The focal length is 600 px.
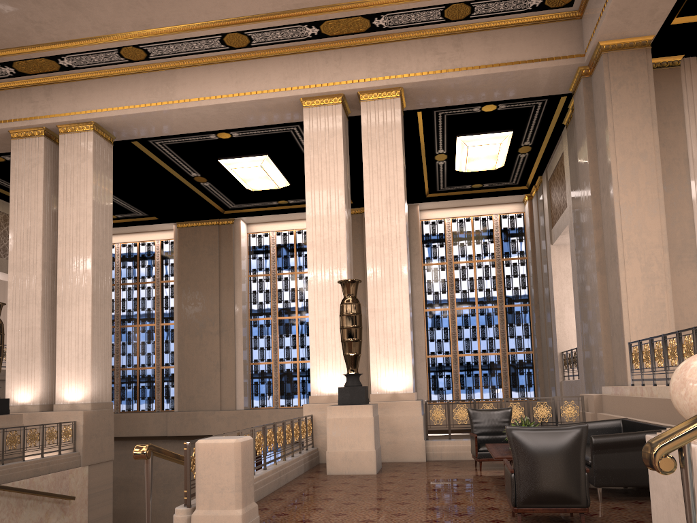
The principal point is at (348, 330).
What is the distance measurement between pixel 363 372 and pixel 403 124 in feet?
23.8

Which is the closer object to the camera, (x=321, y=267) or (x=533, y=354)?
(x=321, y=267)

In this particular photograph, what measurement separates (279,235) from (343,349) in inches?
401

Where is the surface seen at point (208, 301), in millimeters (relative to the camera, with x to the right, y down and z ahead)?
(-4137, -858, 17738)

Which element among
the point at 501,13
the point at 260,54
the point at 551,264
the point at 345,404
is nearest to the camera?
the point at 345,404

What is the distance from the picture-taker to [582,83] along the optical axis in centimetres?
994

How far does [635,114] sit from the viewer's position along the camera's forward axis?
356 inches

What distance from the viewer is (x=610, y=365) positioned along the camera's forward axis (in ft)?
31.0

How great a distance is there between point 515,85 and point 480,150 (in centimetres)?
274

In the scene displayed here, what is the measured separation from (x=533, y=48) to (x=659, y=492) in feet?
27.7

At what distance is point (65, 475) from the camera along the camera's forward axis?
32.7 feet

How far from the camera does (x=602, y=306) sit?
9550 mm

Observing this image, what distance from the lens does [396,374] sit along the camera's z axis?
9.97 m

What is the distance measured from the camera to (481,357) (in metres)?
17.0

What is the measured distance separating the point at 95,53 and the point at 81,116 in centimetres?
119

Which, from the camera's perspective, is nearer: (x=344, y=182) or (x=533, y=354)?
(x=344, y=182)

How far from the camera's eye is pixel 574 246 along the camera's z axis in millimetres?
11906

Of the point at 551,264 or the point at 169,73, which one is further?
the point at 551,264

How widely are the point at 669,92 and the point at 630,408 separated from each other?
5419 millimetres

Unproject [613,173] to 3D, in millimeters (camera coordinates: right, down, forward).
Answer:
(3991, -2353, 9028)

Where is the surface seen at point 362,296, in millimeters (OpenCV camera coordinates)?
(397, -960, 17046)

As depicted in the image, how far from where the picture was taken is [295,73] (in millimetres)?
10571

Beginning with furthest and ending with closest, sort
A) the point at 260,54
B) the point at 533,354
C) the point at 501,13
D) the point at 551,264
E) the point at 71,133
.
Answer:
1. the point at 533,354
2. the point at 551,264
3. the point at 71,133
4. the point at 260,54
5. the point at 501,13
